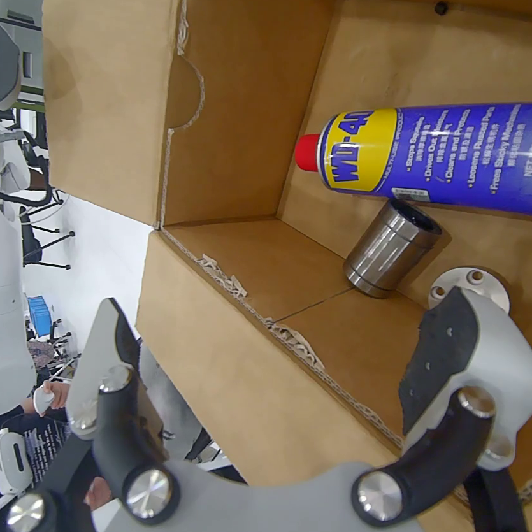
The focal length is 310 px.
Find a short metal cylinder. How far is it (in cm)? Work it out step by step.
Position in the image: (389, 250)
Opposite edges: (352, 285), (422, 212)
Size in the image = sqrt((422 - 352)^2 + (285 - 212)^2) = 101 px
Actual size: about 8.4 cm
Distance from the camera = focal length * actual size / size in the image = 310 * 8.4 / 101 = 25.8 cm
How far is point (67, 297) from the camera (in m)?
3.213
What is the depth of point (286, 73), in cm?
27.3
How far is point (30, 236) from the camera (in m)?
3.084
